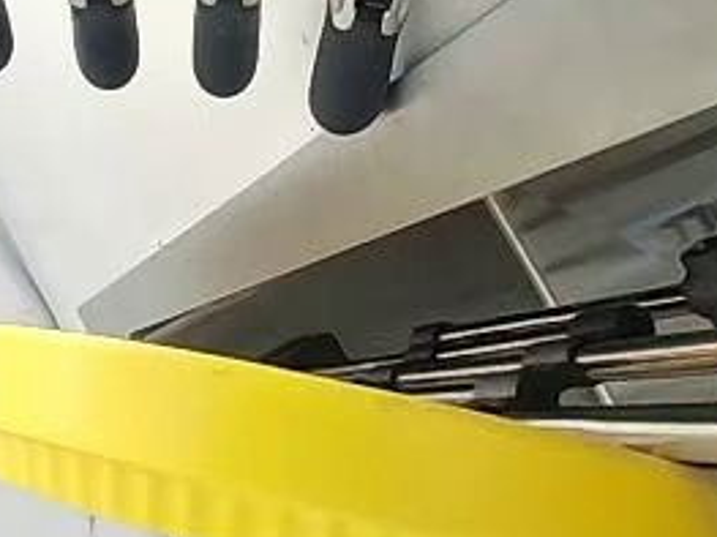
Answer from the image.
Is the spot at column 369, row 464 farther from the camera than the spot at column 66, row 273, or is it the other way around? spot at column 66, row 273
ok so the spot at column 328, row 126 and the spot at column 129, row 412, which one is further away from the camera in this shot spot at column 328, row 126
Can you see whether the spot at column 66, row 145 or the spot at column 1, row 249 is farther from the camera? spot at column 1, row 249
Distance of the spot at column 88, row 497 from the lens, in mm? 158
For the log: distance between the spot at column 88, row 497 and the spot at column 328, row 126, in mm? 89
